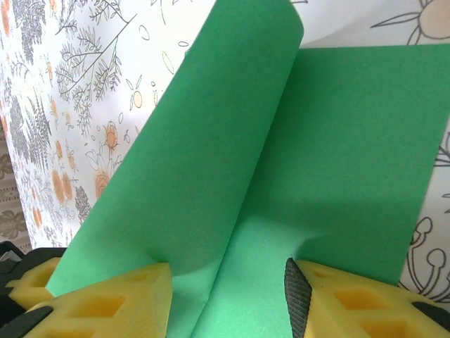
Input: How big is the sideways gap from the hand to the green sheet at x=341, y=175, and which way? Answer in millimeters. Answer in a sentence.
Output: The horizontal offset in the image from the tool tip to the green sheet at x=341, y=175 is 31 mm to the right.
